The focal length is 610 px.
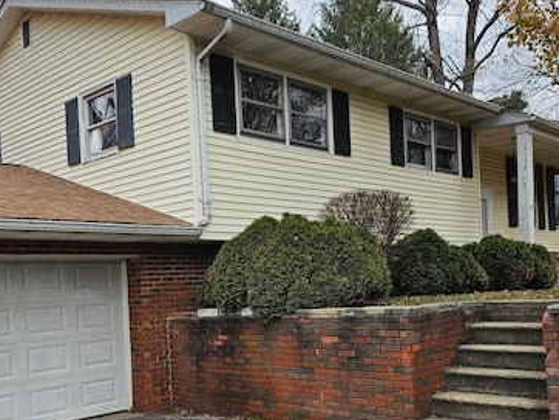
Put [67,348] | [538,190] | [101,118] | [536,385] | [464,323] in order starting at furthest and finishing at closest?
1. [538,190]
2. [101,118]
3. [67,348]
4. [464,323]
5. [536,385]

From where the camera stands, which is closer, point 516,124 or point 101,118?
point 101,118

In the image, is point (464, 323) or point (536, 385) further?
point (464, 323)

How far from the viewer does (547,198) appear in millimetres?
15482

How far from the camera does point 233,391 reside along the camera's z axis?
6795 millimetres

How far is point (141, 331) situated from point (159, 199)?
178cm

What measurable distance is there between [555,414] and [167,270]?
5.13 m

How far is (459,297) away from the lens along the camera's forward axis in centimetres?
742

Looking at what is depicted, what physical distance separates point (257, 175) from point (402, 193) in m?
3.40

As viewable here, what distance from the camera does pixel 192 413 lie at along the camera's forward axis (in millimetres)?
7304

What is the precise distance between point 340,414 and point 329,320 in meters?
0.92

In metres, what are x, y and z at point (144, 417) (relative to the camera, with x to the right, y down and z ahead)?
(-1.64, 2.52, 7.24)

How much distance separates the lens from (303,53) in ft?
28.9

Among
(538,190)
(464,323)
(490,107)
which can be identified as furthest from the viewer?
(538,190)

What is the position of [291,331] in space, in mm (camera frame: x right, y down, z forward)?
(122, 1267, 6246)

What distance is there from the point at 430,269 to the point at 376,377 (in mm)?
2888

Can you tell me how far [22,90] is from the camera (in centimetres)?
1120

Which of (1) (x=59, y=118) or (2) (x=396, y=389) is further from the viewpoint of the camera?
(1) (x=59, y=118)

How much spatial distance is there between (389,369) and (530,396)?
1228 mm

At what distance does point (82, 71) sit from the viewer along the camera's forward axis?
9.80m

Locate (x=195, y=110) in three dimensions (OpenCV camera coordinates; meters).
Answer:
(-1.07, -1.25, 7.97)

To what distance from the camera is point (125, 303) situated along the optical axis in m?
7.83

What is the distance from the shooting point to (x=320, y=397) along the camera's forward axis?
592cm
